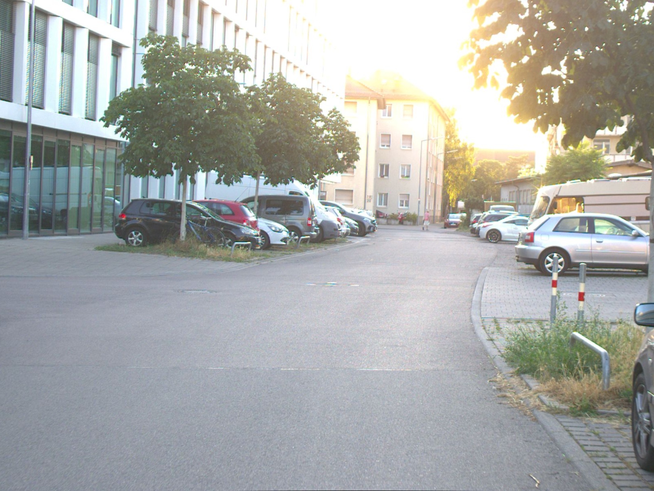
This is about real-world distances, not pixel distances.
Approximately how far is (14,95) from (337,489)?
32928 mm

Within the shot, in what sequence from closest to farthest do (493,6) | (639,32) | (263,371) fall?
(493,6), (639,32), (263,371)

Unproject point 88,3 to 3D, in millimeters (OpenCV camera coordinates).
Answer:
(-7734, -7796, 45507)

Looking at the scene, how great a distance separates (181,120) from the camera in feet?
119

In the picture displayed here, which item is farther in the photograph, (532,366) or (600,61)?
(532,366)

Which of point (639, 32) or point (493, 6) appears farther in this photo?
point (639, 32)

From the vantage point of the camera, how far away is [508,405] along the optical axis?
456 inches

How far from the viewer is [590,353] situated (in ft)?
39.8

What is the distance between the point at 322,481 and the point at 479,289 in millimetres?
19573

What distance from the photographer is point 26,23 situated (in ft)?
132

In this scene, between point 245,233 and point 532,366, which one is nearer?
point 532,366

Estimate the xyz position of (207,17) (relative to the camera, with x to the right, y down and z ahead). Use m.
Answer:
(-5.23, -9.85, 61.02)

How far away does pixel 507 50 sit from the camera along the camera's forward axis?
11415 mm

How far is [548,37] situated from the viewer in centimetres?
1108

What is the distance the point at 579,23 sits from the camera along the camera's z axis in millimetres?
10961

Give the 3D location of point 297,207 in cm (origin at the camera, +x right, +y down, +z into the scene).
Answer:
(-106, -134, 5009)

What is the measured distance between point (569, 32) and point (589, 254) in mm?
21033

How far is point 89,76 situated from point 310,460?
3804 centimetres

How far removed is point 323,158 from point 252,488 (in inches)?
1592

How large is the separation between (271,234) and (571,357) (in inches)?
1247

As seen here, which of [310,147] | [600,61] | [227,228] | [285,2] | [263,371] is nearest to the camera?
[600,61]

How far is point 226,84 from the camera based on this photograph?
121 ft

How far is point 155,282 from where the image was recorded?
27630 mm
